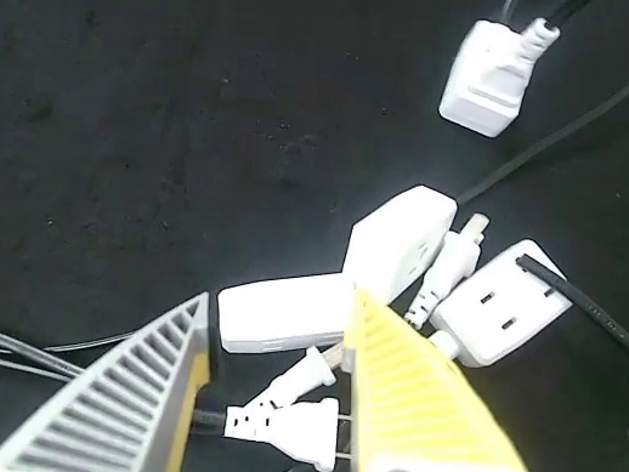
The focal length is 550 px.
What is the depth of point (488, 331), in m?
0.207
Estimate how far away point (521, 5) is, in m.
0.292
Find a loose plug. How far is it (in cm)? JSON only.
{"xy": [287, 420], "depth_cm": 19.0}
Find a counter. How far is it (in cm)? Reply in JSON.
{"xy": [50, 123], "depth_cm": 23.9}
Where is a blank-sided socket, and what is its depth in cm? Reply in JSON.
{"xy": [275, 310], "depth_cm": 19.2}
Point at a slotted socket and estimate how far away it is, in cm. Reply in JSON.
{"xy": [498, 305], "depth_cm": 21.0}
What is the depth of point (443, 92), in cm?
26.6
